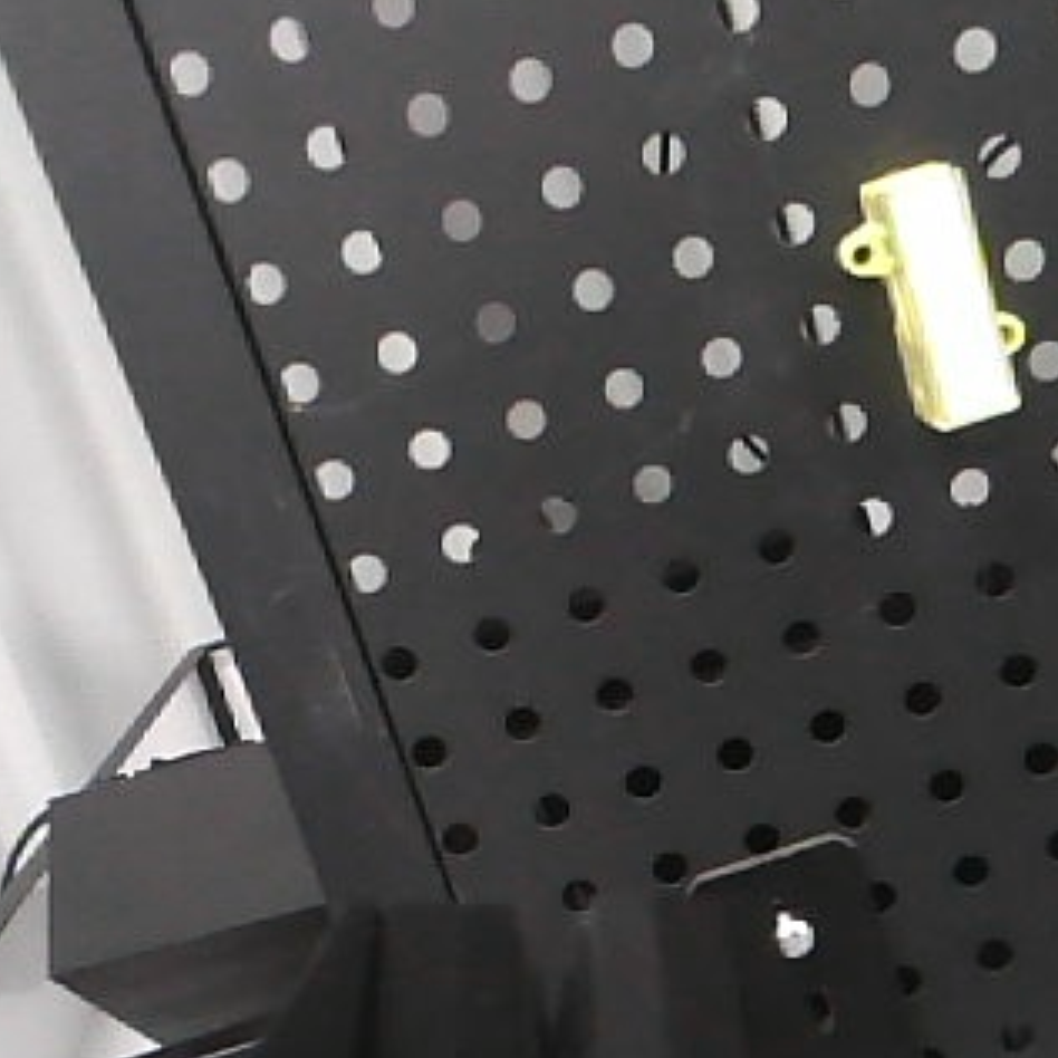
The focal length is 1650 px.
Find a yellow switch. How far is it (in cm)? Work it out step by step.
Location: (919, 242)
Edges: (884, 175), (983, 420)
Size in pixels = √((983 − 884)² + (420 − 175)²) = 264 px
Actual size ≈ 3.8 cm
Depth = focal length × actual size / size in pixels = 1650 × 3.8 / 264 = 23.8 cm
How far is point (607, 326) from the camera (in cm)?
25.1
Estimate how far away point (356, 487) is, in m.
0.256
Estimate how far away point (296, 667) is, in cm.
26.3
